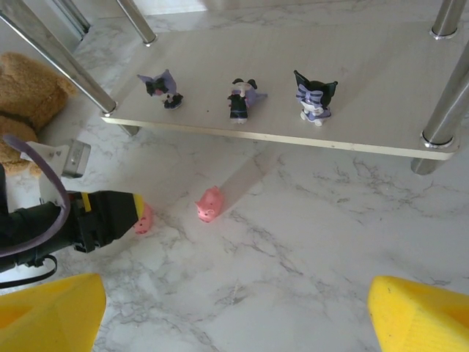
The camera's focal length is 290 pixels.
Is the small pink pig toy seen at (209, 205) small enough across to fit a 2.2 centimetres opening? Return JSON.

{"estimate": false}

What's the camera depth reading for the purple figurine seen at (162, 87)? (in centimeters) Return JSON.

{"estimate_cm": 38.6}

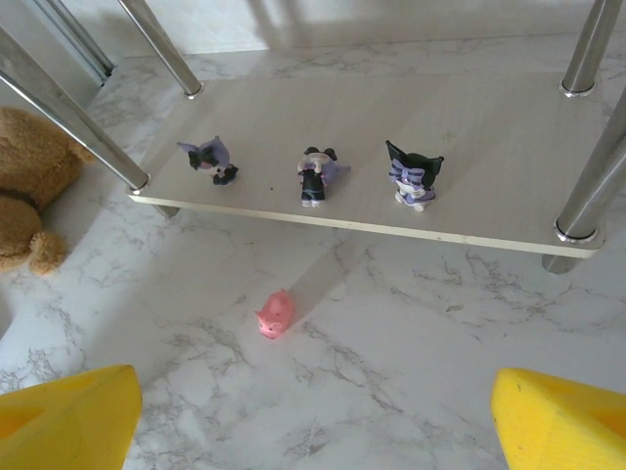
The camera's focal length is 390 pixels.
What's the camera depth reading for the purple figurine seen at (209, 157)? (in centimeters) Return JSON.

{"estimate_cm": 38.5}

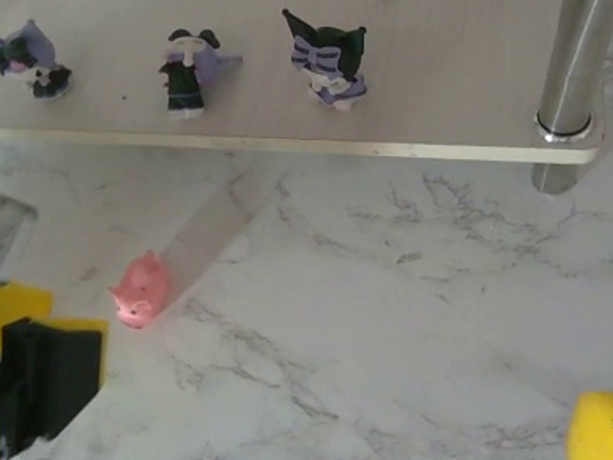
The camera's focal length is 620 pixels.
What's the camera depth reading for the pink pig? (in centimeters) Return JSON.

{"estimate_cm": 39.9}

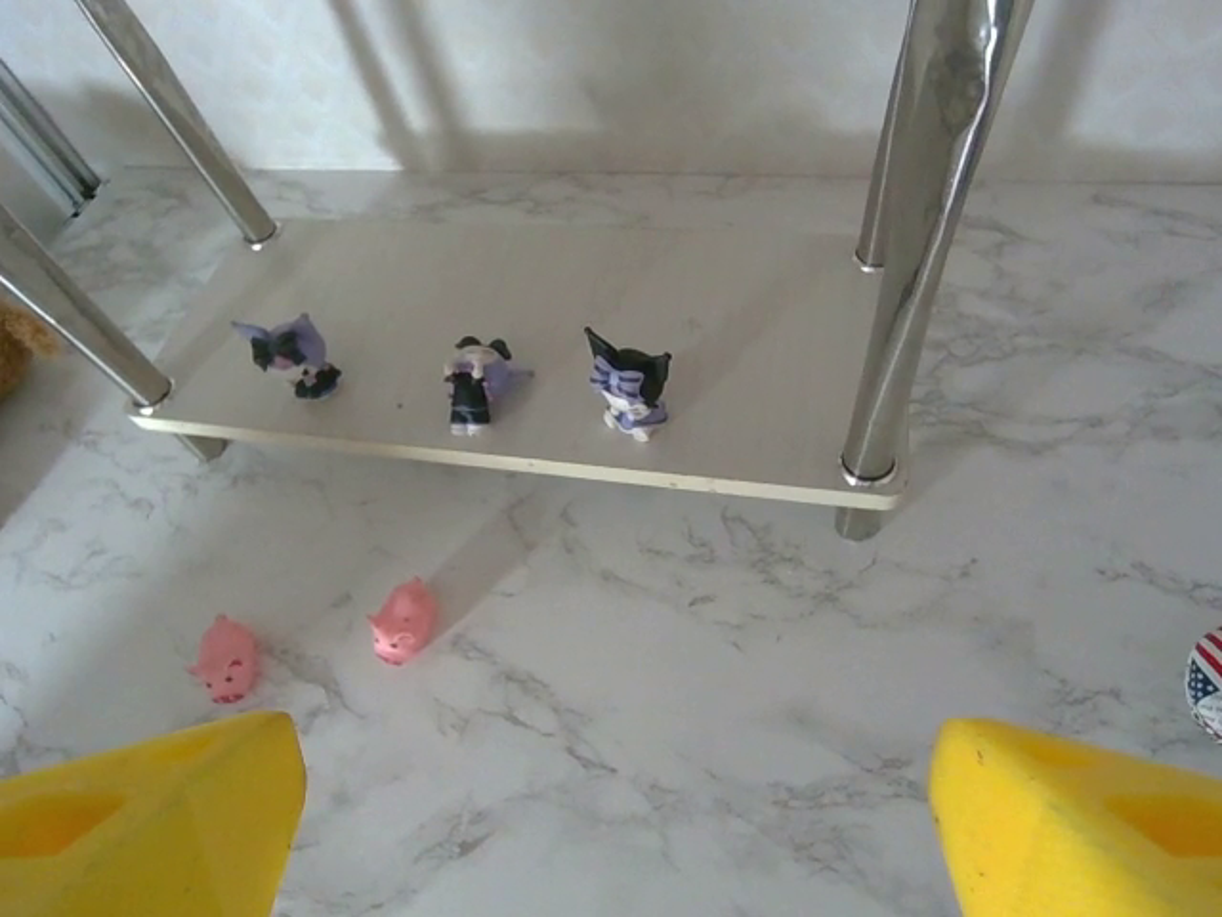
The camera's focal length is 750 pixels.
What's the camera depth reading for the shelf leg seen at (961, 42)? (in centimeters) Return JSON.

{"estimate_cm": 21.0}

